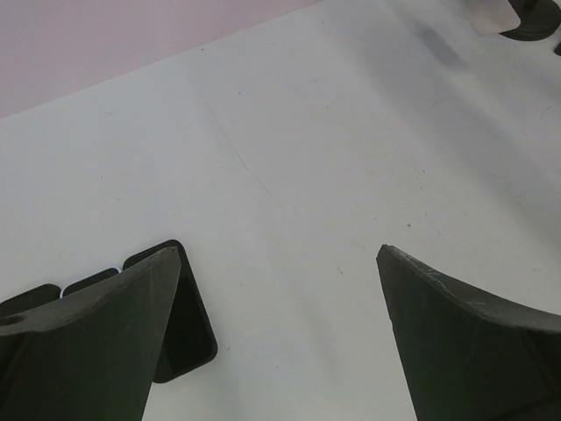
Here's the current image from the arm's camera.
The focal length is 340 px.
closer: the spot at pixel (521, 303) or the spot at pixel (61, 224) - the spot at pixel (521, 303)
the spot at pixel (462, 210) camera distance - 42.7 cm
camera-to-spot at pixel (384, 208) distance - 43.5 cm
